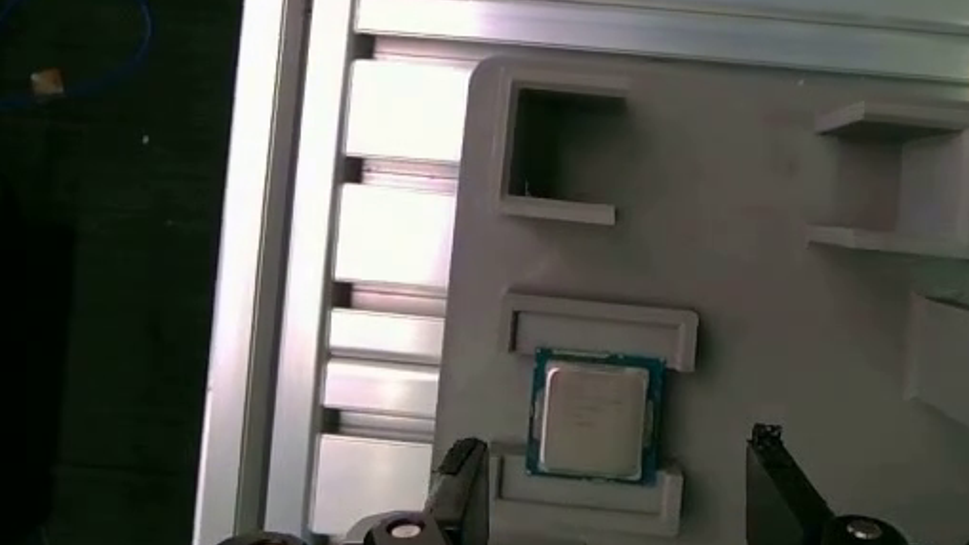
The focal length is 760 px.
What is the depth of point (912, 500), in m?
0.228
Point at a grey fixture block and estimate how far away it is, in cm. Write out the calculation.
Pixel: (539, 321)
Edges: (503, 322), (695, 341)
Span in the image = sqrt((695 - 503)^2 + (341 - 322)^2) = 193 px
Real span: about 5.6 cm
Depth = focal length * real span / span in the image = 760 * 5.6 / 193 = 22.1 cm
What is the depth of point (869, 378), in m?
0.230
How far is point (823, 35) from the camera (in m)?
0.241
